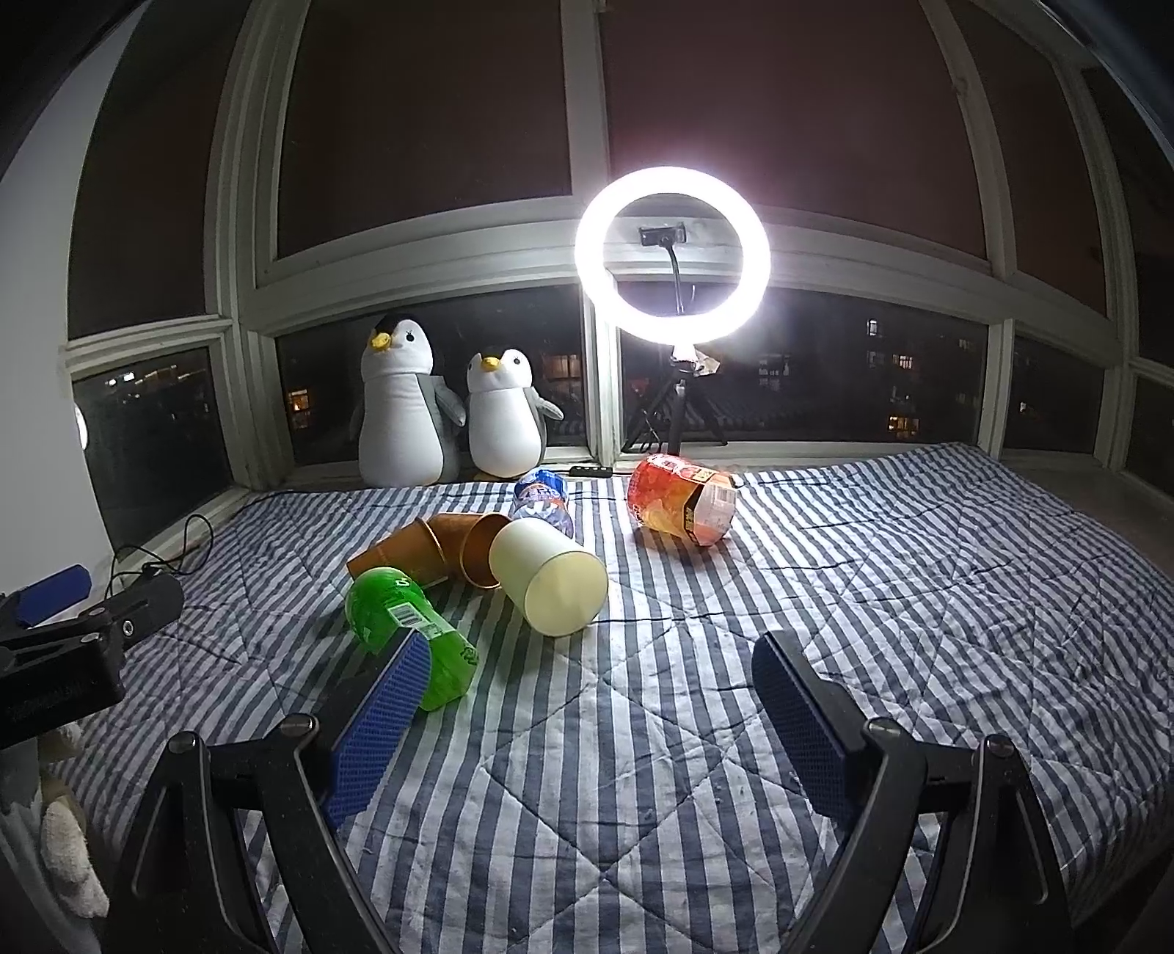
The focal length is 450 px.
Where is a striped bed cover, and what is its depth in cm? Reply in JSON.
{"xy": [609, 793], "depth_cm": 21.7}
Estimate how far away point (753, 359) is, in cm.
73.6
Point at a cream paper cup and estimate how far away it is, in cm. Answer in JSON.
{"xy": [556, 581], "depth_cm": 33.7}
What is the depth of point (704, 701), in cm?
27.7
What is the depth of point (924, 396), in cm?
73.9
